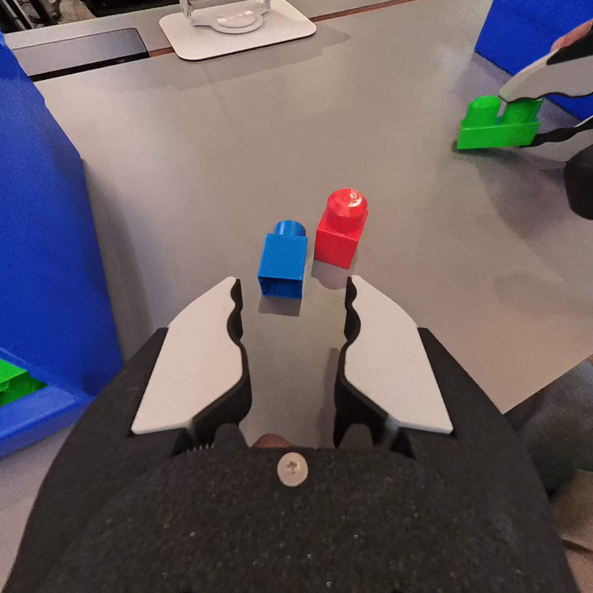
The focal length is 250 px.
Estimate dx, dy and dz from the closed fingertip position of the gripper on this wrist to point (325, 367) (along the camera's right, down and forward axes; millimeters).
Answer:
(22, 60, 32)

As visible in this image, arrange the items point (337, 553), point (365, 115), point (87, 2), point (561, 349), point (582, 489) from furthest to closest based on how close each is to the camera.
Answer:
point (87, 2), point (365, 115), point (582, 489), point (561, 349), point (337, 553)

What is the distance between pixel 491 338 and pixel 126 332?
10.66 inches

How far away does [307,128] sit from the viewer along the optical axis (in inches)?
11.54

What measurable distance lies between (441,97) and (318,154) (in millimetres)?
198

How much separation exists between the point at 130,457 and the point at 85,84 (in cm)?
49.0

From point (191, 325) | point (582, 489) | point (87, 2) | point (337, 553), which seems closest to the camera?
point (337, 553)

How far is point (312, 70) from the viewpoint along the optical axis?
1.150ft

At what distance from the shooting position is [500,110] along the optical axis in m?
0.306

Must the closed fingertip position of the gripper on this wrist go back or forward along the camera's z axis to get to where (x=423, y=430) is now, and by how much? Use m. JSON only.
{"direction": "back", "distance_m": 0.083}

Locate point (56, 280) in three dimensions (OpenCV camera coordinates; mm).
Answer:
(-128, -9, 133)

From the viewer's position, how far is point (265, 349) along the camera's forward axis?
0.180 meters

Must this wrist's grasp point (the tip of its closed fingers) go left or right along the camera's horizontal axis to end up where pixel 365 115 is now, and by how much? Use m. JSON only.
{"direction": "right", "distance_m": 0.085}

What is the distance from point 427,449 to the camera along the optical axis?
0.183 feet

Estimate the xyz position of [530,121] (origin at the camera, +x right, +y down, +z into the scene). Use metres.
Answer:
(0.221, -0.165, 0.235)

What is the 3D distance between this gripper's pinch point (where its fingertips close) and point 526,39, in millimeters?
458

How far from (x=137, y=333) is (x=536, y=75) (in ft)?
1.228

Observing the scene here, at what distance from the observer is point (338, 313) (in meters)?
0.192

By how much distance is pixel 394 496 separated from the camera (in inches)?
1.78

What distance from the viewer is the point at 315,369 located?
6.86 inches

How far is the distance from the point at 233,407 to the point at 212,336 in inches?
1.05

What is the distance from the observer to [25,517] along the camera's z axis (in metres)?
0.140

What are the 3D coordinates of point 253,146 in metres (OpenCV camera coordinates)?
(-0.049, -0.169, 0.279)

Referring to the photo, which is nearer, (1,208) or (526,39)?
(1,208)

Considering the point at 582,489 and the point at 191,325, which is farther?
the point at 582,489

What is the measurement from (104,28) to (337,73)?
1.300 feet

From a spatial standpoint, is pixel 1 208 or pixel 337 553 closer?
pixel 337 553
